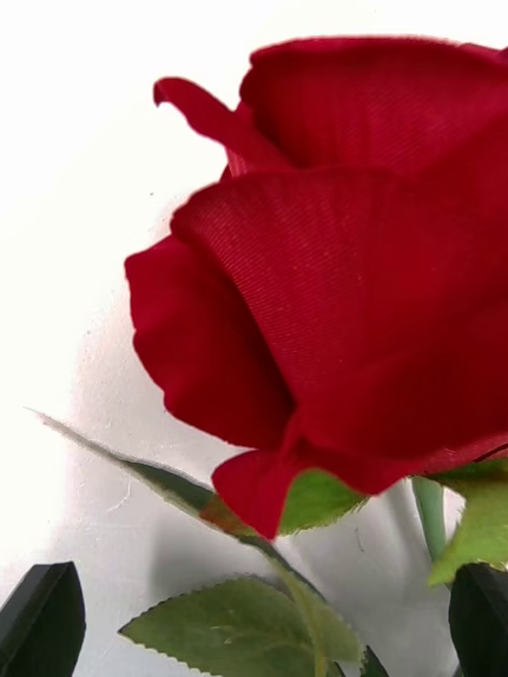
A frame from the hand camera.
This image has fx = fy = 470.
Q: Which has the larger depth value, the spot at 288,41 or the spot at 165,602?
A: The spot at 165,602.
Q: Camera-to-spot at 30,561 range?
A: Approximately 4.9 inches.
Q: Along the viewing direction, how far away is the spot at 494,2?
A: Approximately 3.8 inches.
Q: For this image, determine the depth of the spot at 218,552.
A: Approximately 4.5 inches.
Q: Say how far the spot at 288,41 is from the spot at 218,552.
A: Approximately 4.6 inches.
